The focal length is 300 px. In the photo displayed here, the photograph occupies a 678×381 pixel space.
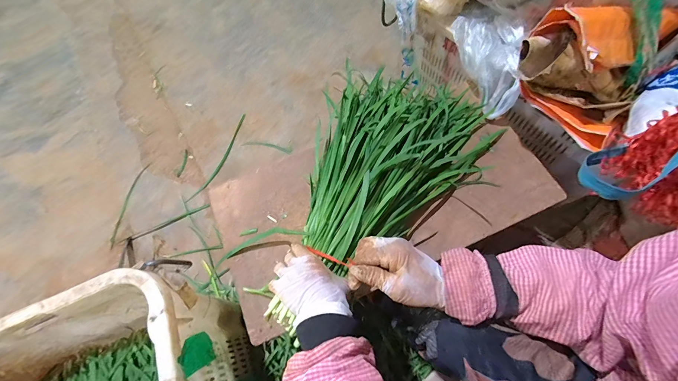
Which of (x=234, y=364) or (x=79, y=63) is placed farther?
(x=79, y=63)

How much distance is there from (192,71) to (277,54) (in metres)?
0.315

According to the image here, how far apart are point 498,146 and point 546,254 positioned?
0.282m

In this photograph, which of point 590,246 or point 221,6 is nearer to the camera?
point 590,246

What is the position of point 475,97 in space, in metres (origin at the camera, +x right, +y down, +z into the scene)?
(0.277, -0.188, 0.598)

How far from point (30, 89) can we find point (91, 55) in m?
0.242

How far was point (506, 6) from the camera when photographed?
485mm

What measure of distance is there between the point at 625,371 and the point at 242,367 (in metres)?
0.594

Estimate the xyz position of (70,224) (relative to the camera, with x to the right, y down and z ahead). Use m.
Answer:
(-0.787, 0.101, 0.866)

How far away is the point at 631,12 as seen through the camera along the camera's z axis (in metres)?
0.400

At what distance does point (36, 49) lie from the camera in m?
1.141

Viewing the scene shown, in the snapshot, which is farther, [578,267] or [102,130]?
[102,130]

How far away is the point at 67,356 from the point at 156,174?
0.499 m

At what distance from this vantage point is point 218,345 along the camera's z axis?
541mm

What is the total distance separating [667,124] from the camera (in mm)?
359

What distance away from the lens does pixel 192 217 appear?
0.839m

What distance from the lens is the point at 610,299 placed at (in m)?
0.268

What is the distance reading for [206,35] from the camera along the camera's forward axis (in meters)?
1.114

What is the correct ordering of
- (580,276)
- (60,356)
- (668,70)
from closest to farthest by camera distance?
(580,276) < (668,70) < (60,356)

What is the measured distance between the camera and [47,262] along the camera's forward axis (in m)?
0.824

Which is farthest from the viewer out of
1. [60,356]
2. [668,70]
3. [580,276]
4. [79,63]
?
[79,63]

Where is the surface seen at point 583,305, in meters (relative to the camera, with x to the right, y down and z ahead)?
(0.237, 0.111, 0.286)

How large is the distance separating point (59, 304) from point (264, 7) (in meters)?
1.165
